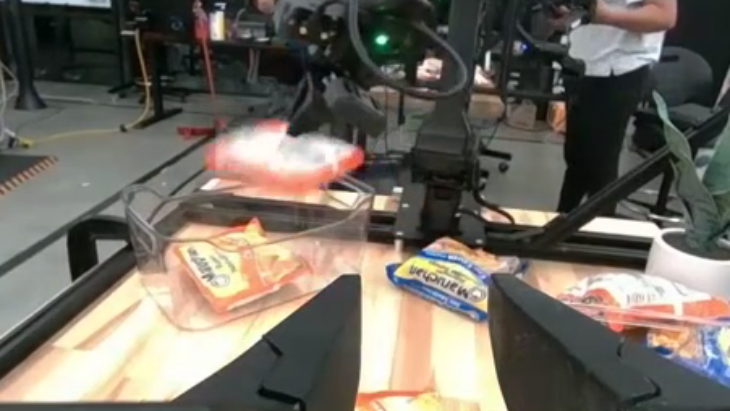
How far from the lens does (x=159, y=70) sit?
4365mm

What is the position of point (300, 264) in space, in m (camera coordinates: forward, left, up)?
(0.599, 0.073, -0.067)

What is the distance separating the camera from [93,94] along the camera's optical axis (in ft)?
16.486

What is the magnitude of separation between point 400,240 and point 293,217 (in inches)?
6.03

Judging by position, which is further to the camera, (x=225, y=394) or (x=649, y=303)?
(x=649, y=303)

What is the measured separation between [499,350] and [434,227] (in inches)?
25.17

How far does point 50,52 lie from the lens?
500.7 cm

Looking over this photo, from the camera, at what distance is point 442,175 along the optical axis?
0.713 meters

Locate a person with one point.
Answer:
[622, 25]

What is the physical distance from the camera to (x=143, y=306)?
0.566 meters

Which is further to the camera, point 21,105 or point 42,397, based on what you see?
point 21,105

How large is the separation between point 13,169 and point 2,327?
1839mm

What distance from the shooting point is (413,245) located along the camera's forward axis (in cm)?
73.3

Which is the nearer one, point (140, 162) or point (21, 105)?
point (140, 162)

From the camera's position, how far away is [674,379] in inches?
2.42

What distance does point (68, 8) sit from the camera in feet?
15.480

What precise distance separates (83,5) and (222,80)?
4.638 ft

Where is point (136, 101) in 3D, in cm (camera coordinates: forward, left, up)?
(495.9, 214.5, 98.1)
